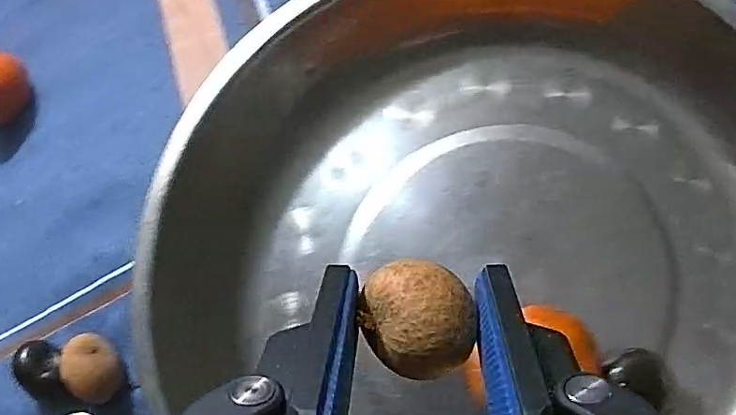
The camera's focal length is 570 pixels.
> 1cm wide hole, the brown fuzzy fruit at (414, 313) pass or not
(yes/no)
No.
